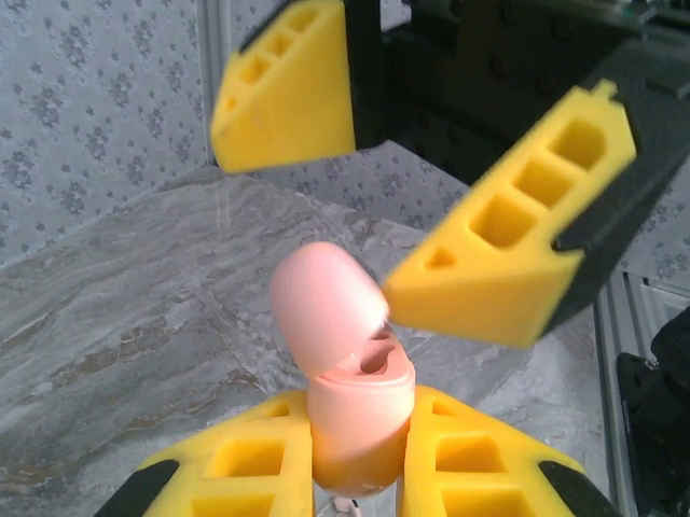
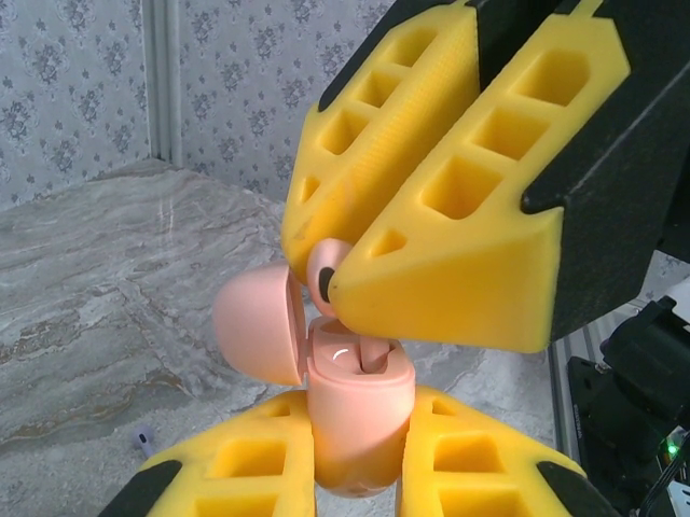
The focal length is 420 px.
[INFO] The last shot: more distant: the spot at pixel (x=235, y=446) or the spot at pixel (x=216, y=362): the spot at pixel (x=216, y=362)
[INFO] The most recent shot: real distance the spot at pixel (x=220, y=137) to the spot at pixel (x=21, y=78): 304 mm
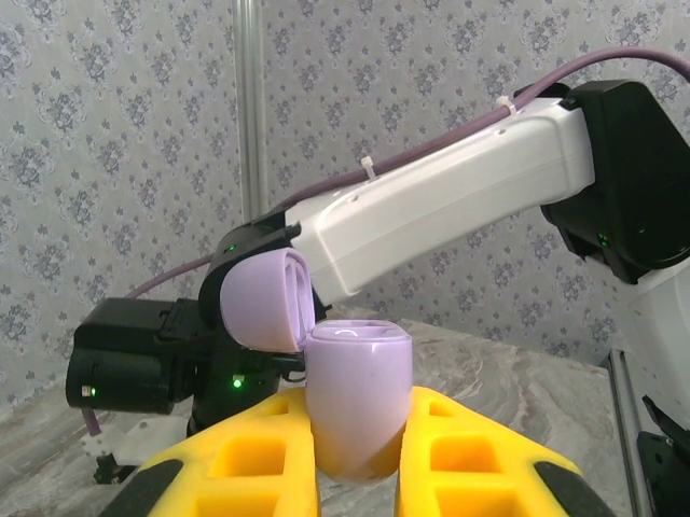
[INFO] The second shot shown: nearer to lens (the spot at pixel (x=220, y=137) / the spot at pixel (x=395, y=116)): the spot at pixel (x=395, y=116)
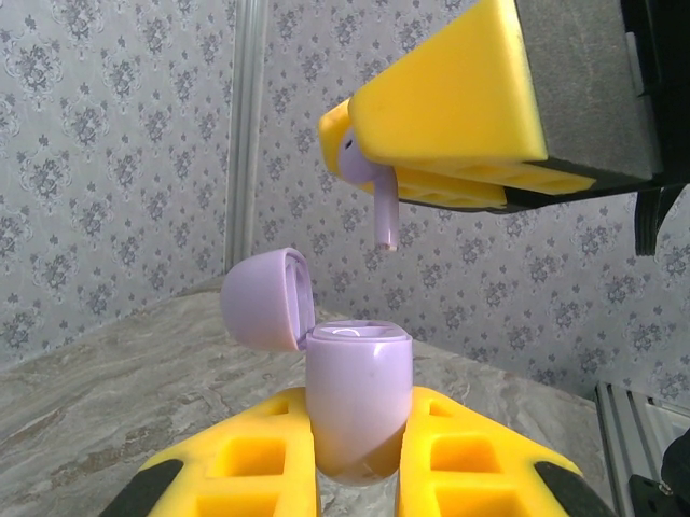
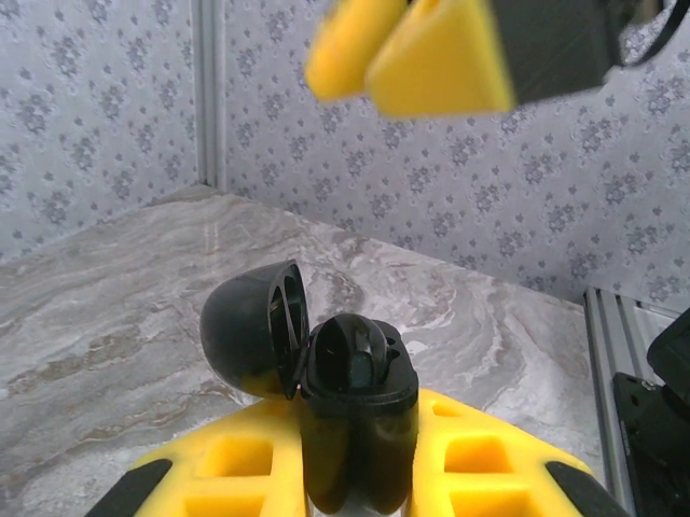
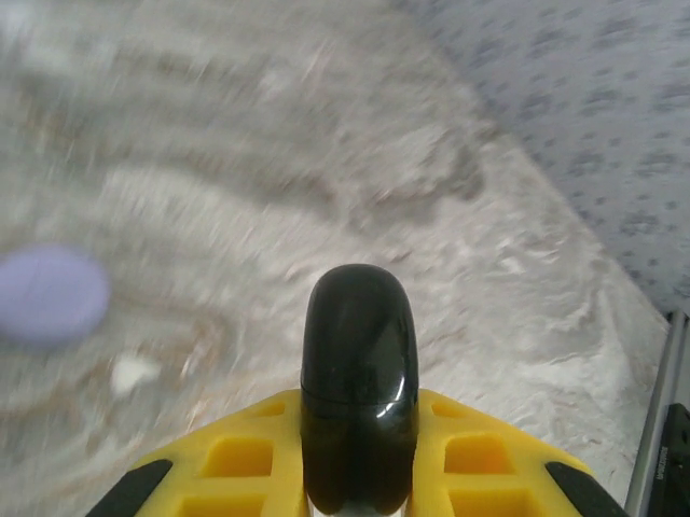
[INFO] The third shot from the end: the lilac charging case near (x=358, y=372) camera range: 71 mm
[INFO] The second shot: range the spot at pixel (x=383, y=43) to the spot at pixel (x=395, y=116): 23 mm
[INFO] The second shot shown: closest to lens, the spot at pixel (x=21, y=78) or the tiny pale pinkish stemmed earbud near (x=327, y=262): the tiny pale pinkish stemmed earbud near (x=327, y=262)
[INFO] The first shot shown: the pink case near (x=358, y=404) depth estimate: 70 mm
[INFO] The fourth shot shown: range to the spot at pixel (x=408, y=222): 763 mm
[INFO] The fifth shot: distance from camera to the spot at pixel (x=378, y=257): 664 mm
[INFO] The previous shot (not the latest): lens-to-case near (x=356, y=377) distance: 67 mm
